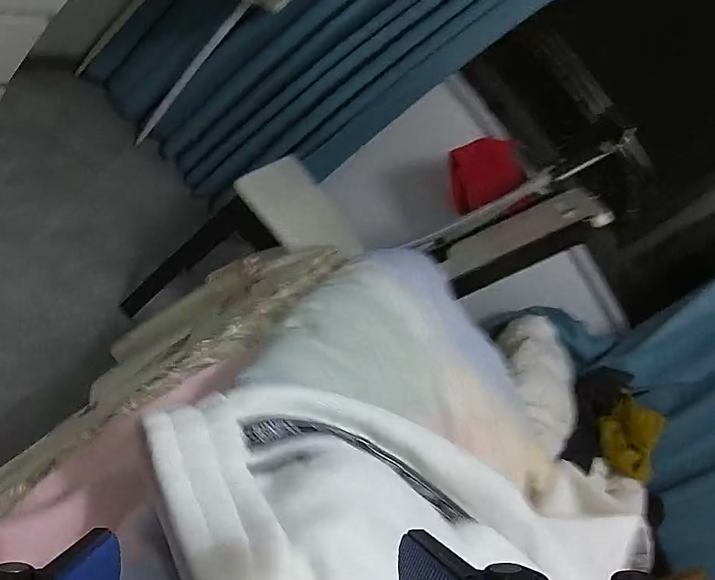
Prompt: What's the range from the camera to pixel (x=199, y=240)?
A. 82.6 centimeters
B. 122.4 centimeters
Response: B

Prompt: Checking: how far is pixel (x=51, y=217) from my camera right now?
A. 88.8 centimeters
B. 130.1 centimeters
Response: B

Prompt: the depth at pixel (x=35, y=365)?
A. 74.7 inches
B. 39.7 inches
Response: B

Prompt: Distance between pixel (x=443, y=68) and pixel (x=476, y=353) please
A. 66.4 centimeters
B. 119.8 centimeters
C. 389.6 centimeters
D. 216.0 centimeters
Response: B

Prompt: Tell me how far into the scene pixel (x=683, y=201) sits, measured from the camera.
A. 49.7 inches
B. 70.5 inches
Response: B

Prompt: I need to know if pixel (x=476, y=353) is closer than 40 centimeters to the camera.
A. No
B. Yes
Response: A

